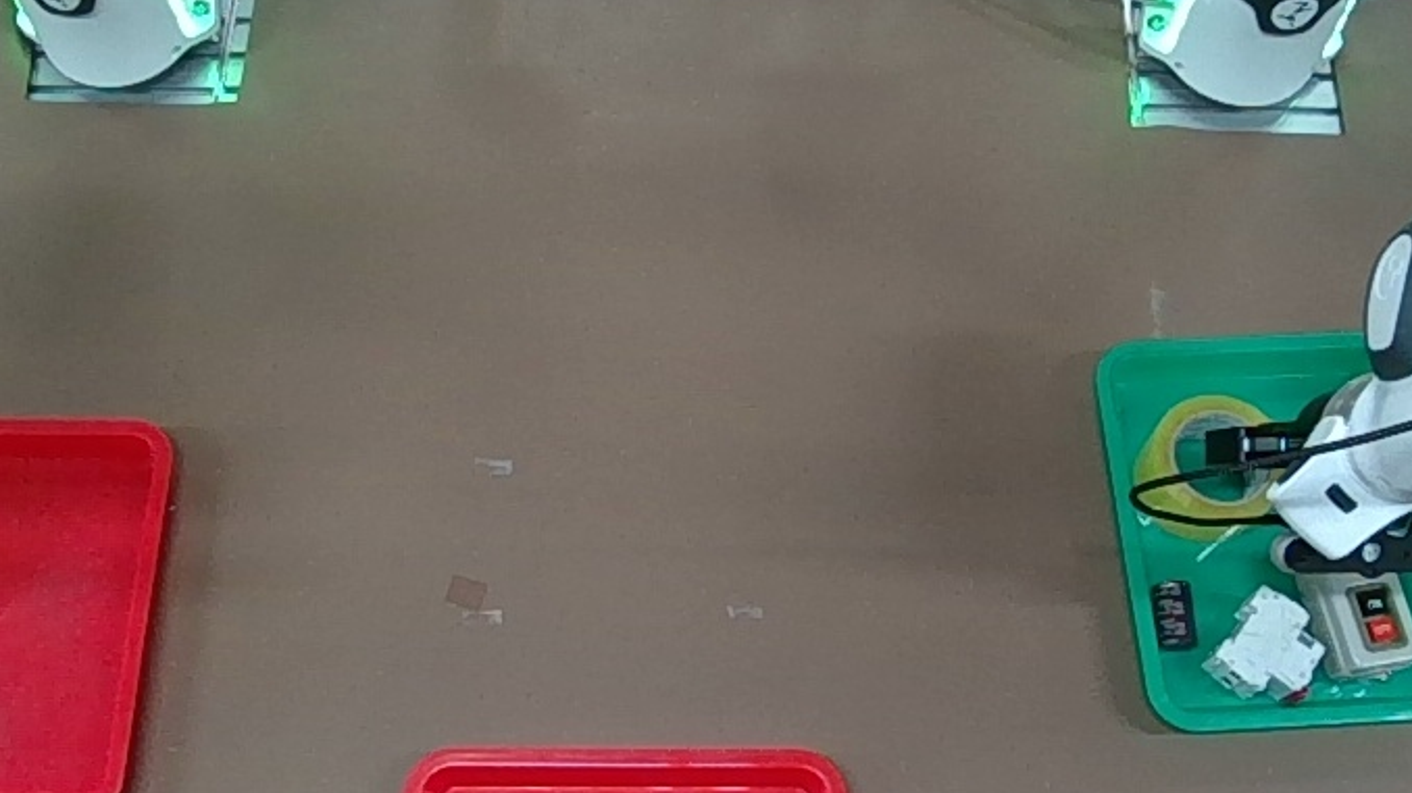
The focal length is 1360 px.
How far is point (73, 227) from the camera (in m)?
1.229
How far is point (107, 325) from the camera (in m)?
1.193
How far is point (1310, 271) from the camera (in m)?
1.204
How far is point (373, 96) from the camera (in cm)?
127.0
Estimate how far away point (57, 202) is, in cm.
123.8
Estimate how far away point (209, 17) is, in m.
1.287
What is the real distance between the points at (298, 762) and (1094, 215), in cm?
83.8
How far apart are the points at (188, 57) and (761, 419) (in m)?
0.656
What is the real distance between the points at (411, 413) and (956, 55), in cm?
61.7
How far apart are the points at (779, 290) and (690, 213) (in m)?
0.111
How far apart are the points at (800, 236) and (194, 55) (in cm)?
60.4
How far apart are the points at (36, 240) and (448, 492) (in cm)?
45.5
